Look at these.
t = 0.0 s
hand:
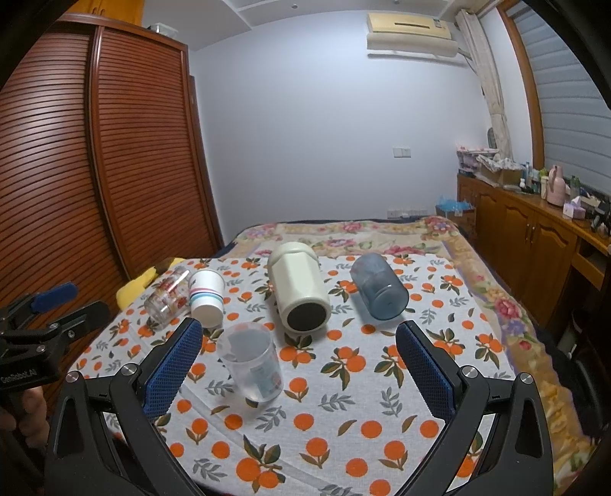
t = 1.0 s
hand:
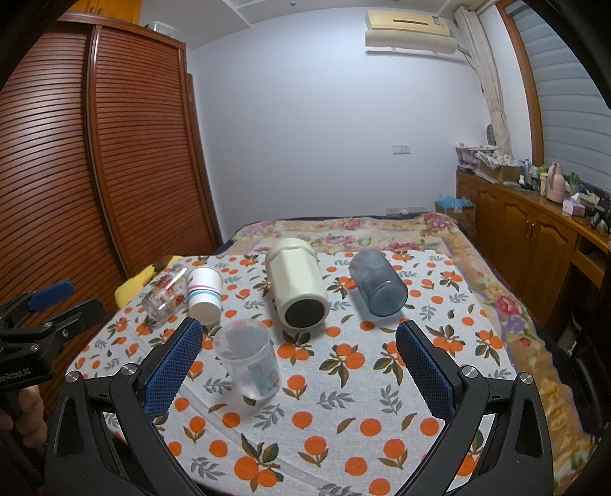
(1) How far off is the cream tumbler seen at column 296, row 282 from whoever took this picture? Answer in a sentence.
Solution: I'd say 11.9 inches.
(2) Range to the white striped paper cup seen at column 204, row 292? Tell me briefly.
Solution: Estimated at 13.2 inches.
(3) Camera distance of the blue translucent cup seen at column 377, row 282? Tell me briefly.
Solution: Approximately 12.0 inches.
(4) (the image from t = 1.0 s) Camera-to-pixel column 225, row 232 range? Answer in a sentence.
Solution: It's 101.8 inches away.
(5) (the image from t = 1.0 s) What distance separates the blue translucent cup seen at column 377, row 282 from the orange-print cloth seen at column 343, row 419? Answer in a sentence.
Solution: My estimate is 7.2 inches.
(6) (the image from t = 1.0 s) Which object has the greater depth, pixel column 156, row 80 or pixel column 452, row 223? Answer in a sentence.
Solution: That would be pixel column 452, row 223.
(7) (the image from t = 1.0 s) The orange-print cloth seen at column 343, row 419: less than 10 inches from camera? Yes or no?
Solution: Yes
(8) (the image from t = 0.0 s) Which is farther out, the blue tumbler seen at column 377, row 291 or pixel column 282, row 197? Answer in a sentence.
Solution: The farther one is pixel column 282, row 197.
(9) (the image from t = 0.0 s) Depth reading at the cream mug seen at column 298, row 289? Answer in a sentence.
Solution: The camera is 11.8 inches from the cream mug seen at column 298, row 289.
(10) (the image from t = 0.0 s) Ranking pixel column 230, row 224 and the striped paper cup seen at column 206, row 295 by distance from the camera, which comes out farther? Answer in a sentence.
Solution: Pixel column 230, row 224 is further away.
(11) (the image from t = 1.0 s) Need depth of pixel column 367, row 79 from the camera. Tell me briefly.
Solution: Roughly 64.0 inches.
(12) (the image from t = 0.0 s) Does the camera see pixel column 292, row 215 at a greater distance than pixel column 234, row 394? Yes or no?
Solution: Yes
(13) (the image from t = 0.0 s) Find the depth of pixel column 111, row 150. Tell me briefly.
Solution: 25.5 inches from the camera.
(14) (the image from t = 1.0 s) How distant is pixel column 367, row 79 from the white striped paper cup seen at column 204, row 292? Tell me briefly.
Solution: Best guess: 87.0 inches.
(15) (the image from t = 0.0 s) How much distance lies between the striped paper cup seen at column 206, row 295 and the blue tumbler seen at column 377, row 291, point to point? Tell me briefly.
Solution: About 9.8 inches.
